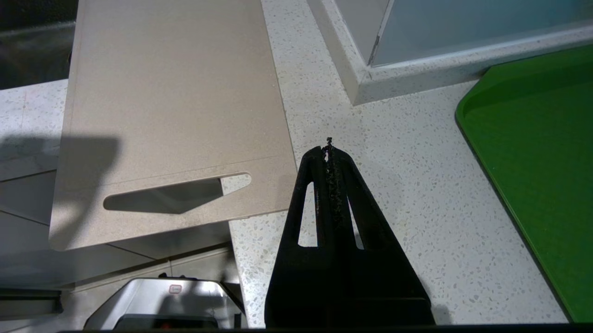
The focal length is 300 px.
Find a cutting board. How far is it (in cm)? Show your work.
Location: (176, 118)
Endpoints: (63, 125), (287, 125)
Size in the image = 287 - 63 = 224 px
True size ≈ 25.2 cm
Depth = focal length × true size / size in the image = 300 × 25.2 / 224 = 33.8 cm
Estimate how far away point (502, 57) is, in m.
0.345
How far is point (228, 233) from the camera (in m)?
0.313
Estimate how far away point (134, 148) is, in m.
0.319
